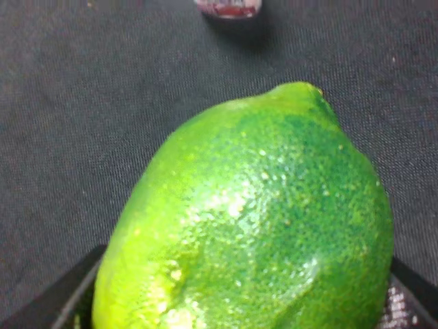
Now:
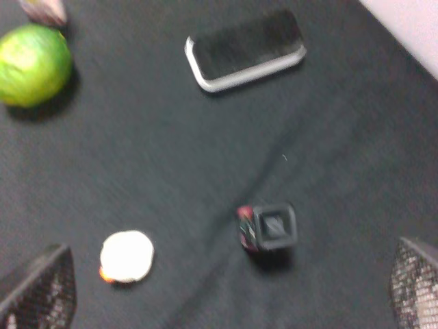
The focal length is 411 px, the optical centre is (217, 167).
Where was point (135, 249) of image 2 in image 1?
out of view
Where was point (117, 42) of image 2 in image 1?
[366, 42]
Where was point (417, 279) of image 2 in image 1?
moved
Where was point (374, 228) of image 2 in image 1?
out of view
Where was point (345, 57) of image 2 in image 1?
out of view
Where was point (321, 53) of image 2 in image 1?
out of view
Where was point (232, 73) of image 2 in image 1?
out of view
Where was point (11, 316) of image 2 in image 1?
on the gripper
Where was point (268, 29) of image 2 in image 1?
out of view
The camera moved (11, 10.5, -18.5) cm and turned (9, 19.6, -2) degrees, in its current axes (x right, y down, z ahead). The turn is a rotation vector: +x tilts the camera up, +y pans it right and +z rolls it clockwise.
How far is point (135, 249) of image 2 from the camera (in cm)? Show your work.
Match in image 1: out of view, so can't triangulate
Depth by eye ≈ 40.8 cm
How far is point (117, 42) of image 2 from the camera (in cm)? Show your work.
Match in image 1: (366, 42)
Lens distortion: small
Without the rotation = (366, 42) rotated by (-9, -19.6, 2) degrees = (220, 118)
Disparity in x = 220 − 117 = 103 px
Pixels from centre = 220 − 217 = 3 px
Depth = (focal length × move right − pixels from centre × move ahead) ÷ disparity = (411 × 11 − 3 × (-18.5)) ÷ 103 = (4521 − (-55.5)) ÷ 103 = 4576.5 ÷ 103 = 44.4 cm
